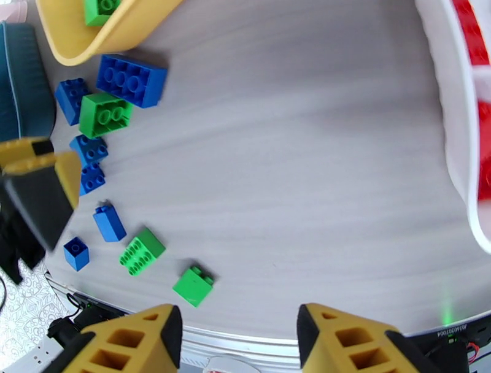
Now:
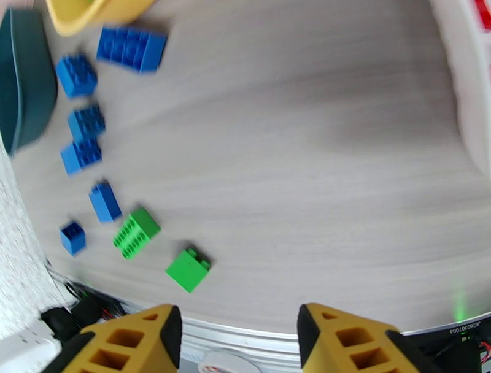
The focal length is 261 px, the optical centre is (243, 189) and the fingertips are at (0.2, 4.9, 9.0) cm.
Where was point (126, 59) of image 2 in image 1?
[127, 89]
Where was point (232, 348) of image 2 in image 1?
[235, 354]
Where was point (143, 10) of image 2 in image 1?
[143, 38]
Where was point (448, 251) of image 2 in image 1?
[436, 264]
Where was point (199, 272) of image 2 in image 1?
[204, 287]
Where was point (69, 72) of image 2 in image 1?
[68, 97]
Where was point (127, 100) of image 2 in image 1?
[130, 130]
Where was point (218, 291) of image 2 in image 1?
[221, 304]
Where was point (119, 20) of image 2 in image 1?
[118, 49]
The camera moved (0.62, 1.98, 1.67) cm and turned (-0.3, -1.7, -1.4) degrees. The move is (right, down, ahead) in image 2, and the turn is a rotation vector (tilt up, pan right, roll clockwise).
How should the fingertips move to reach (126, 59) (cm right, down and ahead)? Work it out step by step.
In image 1: (127, 89)
Lens distortion: too large to triangulate
Depth ~ 16.7 cm
Right of the camera ~ -9.2 cm
Down from the camera ~ -10.2 cm
Offset = (right, down, depth) - fingertips = (-9.2, -10.2, 16.7) - (0.2, 4.9, 9.0) = (-9.4, -15.1, 7.7) cm
Would the fingertips close on that exact spot? no
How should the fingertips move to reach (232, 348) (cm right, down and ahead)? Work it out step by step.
In image 1: (235, 354)
Lens distortion: small
With the camera's turn undone = (235, 354) rotated by (0.3, 1.7, 1.4) degrees = (239, 352)
Disparity in x = 239 - 232 = 7 px, too small to triangulate
Depth ~ 28.9 cm
Right of the camera ~ -1.4 cm
Down from the camera ~ 20.7 cm
Offset = (right, down, depth) - fingertips = (-1.4, 20.7, 28.9) - (0.2, 4.9, 9.0) = (-1.6, 15.8, 19.9) cm
Would the fingertips close on that exact spot? no
